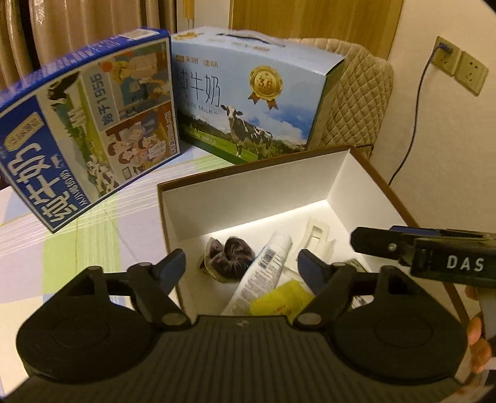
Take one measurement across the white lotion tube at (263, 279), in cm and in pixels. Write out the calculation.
Physical size ~ 4.0 cm
Opposite edges: (247, 269), (275, 287)
Size in pixels = sqrt((275 - 247)**2 + (287 - 269)**2) = 33 px
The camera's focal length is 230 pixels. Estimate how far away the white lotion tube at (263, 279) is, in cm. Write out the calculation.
Distance from the camera = focal length * physical size / size in pixels = 230 * 4.0 / 33 = 27.9 cm
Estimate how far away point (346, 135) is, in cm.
59.9
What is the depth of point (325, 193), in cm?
34.8
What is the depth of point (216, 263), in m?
0.254
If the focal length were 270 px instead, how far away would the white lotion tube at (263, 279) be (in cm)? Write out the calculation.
Distance from the camera = focal length * physical size / size in pixels = 270 * 4.0 / 33 = 32.7 cm
